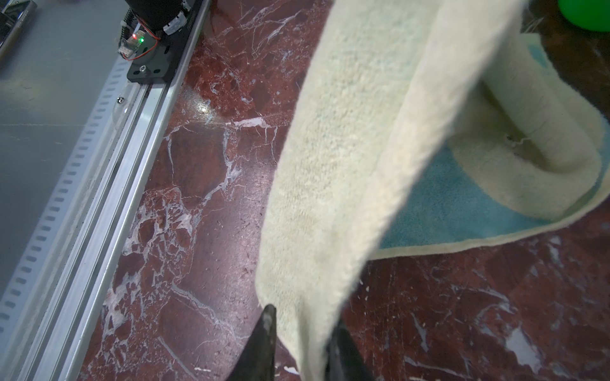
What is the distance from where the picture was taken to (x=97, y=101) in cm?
30.7

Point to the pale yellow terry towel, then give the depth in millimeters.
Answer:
(329, 165), 98 millimeters

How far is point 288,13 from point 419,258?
0.304 metres

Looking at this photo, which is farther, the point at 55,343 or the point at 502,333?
the point at 55,343

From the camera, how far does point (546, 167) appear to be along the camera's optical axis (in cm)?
14.7

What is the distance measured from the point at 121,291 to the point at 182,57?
27.9 centimetres

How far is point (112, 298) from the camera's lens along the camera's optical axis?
8.26 inches

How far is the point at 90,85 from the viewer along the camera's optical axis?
324 millimetres

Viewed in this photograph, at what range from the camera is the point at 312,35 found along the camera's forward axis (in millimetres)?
254

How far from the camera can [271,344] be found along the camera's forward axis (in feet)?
0.257

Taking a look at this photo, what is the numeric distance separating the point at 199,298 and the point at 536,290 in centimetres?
24.9

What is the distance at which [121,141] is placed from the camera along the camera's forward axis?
27.2 centimetres

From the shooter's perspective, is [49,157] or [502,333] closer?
[502,333]

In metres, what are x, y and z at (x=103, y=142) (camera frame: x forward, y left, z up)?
(0.277, 0.250, 0.059)

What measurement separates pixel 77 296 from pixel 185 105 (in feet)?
0.735

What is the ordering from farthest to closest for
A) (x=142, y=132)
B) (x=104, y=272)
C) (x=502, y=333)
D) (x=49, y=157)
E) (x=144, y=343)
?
1. (x=49, y=157)
2. (x=142, y=132)
3. (x=104, y=272)
4. (x=144, y=343)
5. (x=502, y=333)

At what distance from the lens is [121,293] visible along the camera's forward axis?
209mm

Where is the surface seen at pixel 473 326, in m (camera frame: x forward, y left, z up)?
(0.142, -0.117, -0.083)
